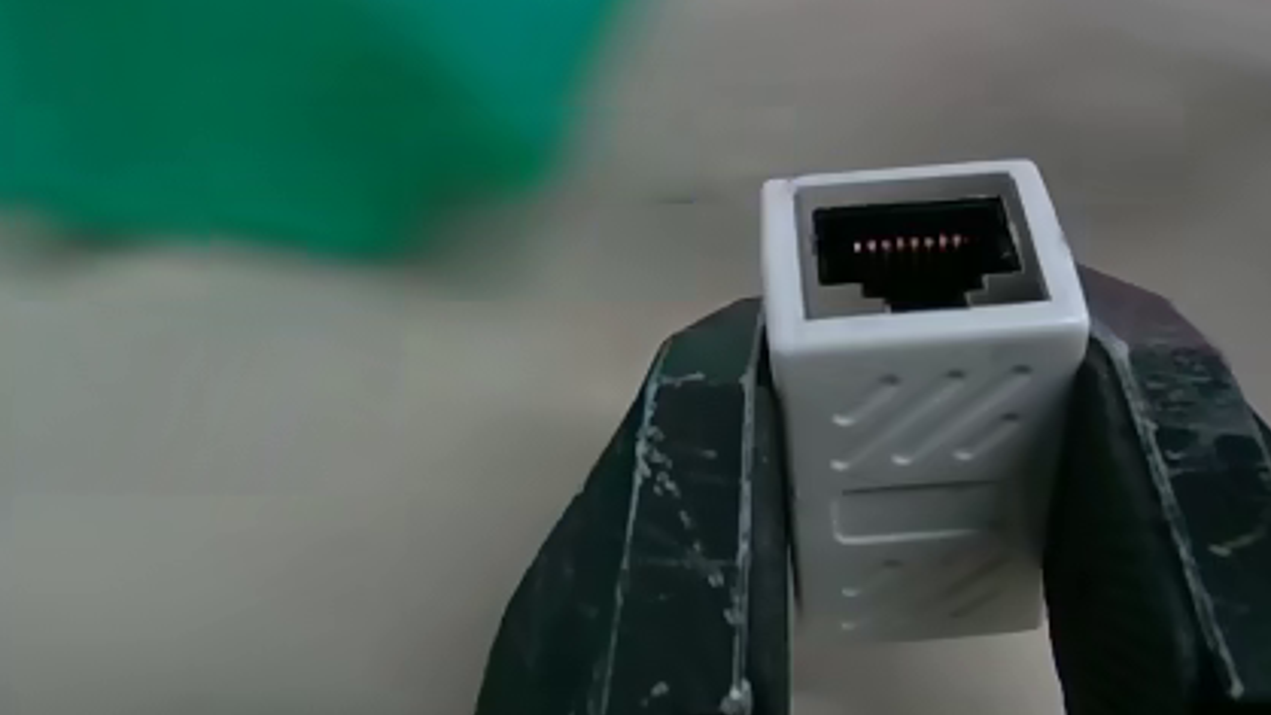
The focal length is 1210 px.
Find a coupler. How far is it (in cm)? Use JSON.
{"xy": [919, 387], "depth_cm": 7.8}
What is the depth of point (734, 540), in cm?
6.4
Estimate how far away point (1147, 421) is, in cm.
7.0
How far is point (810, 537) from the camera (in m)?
0.08
